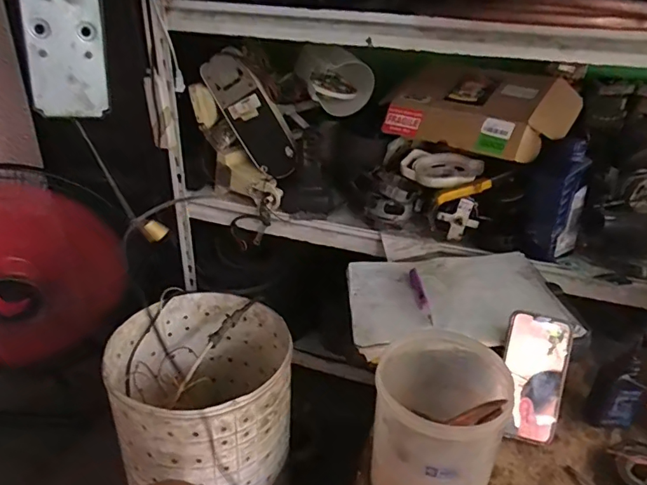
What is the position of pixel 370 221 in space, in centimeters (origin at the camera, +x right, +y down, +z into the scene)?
(9.0, -4.0, 93.3)

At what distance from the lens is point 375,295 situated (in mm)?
780

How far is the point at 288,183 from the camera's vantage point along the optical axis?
1015 mm

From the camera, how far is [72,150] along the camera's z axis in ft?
3.387

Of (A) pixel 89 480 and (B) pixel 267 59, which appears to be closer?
(B) pixel 267 59

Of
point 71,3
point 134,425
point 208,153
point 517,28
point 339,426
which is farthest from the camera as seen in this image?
point 208,153

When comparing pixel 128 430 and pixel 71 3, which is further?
pixel 128 430

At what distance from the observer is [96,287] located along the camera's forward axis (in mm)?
977

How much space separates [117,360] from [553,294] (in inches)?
26.20

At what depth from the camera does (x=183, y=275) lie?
3.807ft

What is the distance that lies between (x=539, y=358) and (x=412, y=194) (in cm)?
37.9

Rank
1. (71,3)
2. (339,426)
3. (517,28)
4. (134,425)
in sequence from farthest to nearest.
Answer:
(339,426) → (517,28) → (134,425) → (71,3)

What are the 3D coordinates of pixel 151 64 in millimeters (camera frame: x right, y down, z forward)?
(-319, -330, 899)

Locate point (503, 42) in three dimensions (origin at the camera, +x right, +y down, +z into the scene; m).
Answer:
(0.262, -0.292, 0.706)

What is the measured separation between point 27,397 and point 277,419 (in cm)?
69.7

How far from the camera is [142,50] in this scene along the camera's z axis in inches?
34.56

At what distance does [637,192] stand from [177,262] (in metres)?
0.955

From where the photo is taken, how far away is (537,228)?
0.827 m

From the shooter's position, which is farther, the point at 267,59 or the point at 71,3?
the point at 267,59

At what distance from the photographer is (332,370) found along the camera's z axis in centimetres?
114.5

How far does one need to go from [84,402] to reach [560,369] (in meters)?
1.008

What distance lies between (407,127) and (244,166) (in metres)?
0.354

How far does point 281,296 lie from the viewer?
111.0 centimetres
